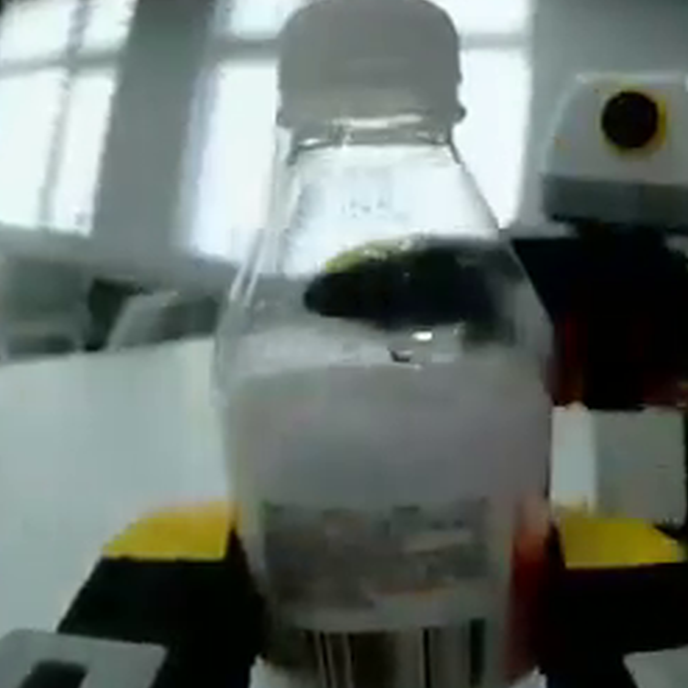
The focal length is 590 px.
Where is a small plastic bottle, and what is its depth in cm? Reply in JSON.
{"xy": [385, 410], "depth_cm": 7.4}
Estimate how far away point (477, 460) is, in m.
0.07
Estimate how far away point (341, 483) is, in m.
0.07
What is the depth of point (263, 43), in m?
2.89
